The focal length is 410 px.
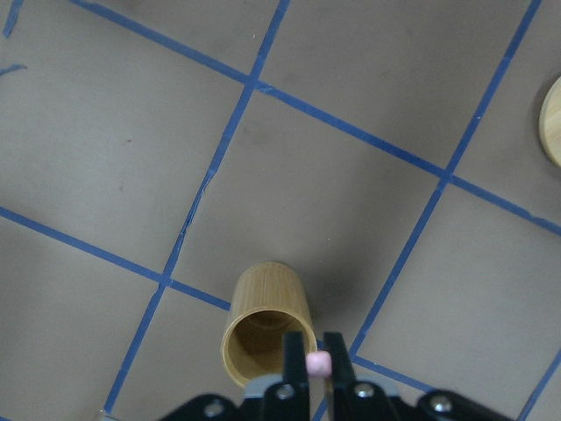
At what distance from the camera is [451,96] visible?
436 mm

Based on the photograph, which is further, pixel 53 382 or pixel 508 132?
pixel 53 382

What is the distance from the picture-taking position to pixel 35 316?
467mm

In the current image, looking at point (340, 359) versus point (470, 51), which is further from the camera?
point (470, 51)

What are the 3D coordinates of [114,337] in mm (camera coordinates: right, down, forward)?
(-196, 148, 475)

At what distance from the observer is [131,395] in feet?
1.603

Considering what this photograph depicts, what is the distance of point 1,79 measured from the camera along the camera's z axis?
1.379 ft

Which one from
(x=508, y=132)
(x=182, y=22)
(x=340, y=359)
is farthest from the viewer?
(x=508, y=132)

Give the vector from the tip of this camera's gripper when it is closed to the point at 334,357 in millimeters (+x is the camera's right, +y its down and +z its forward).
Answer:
(6, -8, -23)

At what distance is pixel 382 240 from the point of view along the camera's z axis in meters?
0.463

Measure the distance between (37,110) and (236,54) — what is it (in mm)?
217

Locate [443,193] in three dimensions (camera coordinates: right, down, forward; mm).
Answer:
(180, -19, 455)

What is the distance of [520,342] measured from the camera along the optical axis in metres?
0.491

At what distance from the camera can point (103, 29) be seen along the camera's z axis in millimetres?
414

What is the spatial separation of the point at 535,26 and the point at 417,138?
16.6cm

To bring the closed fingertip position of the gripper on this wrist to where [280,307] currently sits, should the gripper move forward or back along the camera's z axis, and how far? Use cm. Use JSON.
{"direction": "forward", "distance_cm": 18.2}

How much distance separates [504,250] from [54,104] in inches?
20.50

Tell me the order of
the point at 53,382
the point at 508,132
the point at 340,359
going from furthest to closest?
the point at 53,382 → the point at 508,132 → the point at 340,359

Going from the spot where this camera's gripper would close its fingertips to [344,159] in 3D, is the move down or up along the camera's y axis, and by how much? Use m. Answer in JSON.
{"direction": "up", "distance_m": 0.114}

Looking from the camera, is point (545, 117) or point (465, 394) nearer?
point (545, 117)

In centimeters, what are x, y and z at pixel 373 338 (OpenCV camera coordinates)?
(10.9, 15.1, 48.4)

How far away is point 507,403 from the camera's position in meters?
0.506

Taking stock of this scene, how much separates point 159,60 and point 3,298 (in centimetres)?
32.2

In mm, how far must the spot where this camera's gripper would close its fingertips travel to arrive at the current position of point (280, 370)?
242

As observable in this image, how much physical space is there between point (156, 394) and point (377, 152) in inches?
15.13

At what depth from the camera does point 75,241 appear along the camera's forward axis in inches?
17.84

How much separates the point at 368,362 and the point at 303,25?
1.273 feet
